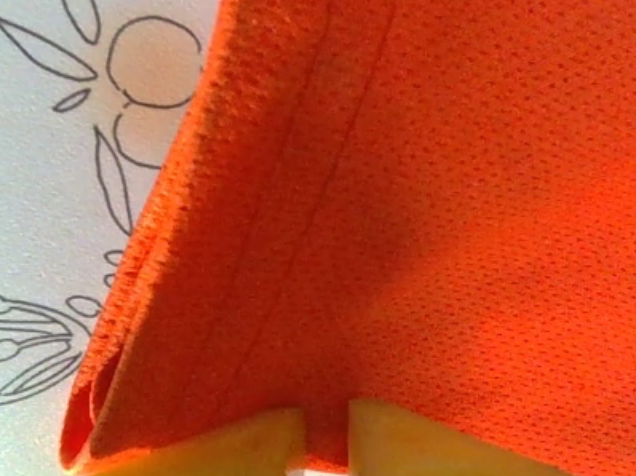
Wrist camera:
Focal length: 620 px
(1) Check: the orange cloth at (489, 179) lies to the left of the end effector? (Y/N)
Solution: N
